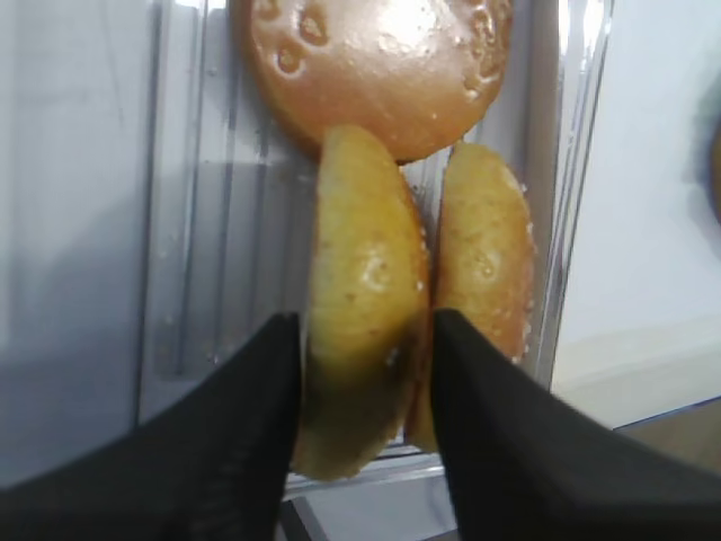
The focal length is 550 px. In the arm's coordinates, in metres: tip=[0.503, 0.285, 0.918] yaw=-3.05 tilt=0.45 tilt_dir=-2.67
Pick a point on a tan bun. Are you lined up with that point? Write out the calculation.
Tan bun: pixel (409, 70)
Where the gripper would land: (366, 372)
Offset right in the picture ≈ 0.042 m
Offset up in the picture ≈ 0.069 m
Picture right, in the arm's axes = (cos(yaw), sin(yaw)) = (cos(-3.05), sin(-3.05)) = (-0.996, -0.091)
Picture up, in the arm's axes = (-sin(yaw), cos(yaw)) = (0.091, -0.996)
Move = offset right × picture right + offset up × picture up = 0.042 × (-0.996, -0.091) + 0.069 × (0.091, -0.996) = (-0.036, -0.073) m
Target = tip + move = (0.503, 0.285) + (-0.036, -0.073) = (0.467, 0.212) m
Length of the move = √((-0.036)² + (-0.073)²) = 0.081 m
Lined up (within 0.02 m)? 0.081 ≥ 0.02, so no
